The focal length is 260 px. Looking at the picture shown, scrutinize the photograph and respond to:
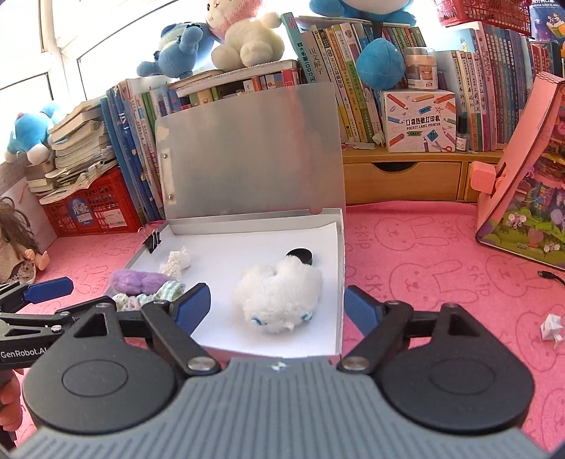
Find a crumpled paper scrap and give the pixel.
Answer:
(552, 328)

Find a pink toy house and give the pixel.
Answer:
(526,197)

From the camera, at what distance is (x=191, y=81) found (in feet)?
1.25

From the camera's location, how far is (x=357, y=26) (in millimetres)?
318

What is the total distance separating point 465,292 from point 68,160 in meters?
0.73

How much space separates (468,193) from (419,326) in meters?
0.39

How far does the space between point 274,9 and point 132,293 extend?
482 mm

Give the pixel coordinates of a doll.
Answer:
[17,243]

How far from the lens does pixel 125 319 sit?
0.08 metres

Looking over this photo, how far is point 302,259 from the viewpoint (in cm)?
31.6

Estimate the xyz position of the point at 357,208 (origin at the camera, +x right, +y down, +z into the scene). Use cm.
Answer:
(12.5, -2.5, 40.6)

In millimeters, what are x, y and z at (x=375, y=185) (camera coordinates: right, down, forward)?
(150, -60, 391)

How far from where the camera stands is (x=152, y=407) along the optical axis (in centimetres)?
3.9

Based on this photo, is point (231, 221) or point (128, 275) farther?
point (231, 221)

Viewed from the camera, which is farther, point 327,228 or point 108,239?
point 108,239

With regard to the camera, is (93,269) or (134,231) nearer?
(93,269)

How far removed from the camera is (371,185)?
0.39m

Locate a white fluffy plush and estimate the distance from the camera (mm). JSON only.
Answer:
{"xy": [279, 300], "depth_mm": 237}

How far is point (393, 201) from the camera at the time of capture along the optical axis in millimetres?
394

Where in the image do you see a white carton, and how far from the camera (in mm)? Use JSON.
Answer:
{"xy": [418, 120], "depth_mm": 330}

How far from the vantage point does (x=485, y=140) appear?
0.32 m

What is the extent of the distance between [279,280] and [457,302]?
196 millimetres
